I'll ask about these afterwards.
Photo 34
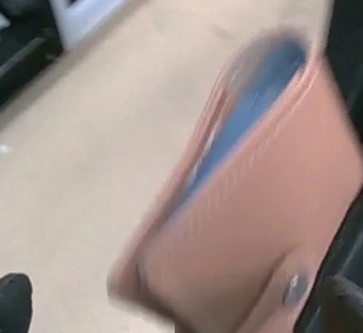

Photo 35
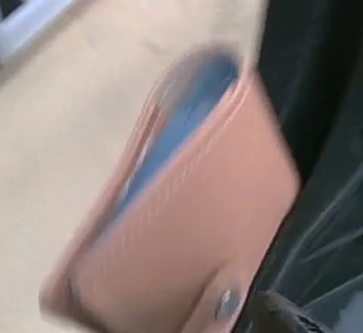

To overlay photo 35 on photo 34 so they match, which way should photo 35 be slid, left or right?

right

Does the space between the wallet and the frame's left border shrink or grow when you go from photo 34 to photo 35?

shrink

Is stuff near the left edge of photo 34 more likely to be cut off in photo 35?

yes

